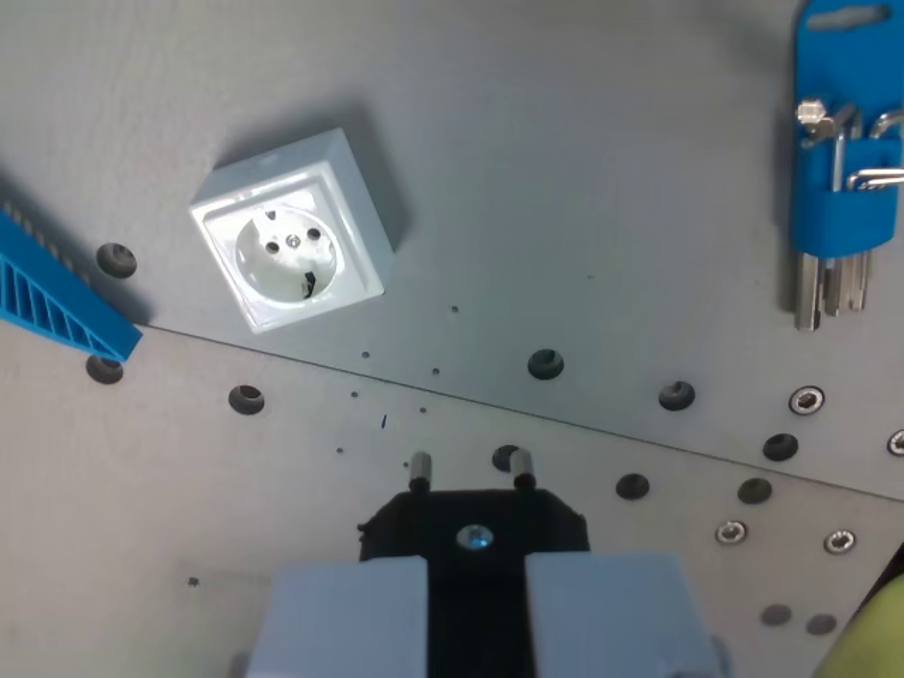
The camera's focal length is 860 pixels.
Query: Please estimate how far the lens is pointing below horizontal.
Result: ~62°
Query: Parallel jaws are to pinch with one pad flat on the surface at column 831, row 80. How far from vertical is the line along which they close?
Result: ~3°
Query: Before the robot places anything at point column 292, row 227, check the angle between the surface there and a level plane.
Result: ~20°
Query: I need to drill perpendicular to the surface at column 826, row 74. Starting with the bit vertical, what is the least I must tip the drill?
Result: ~4°
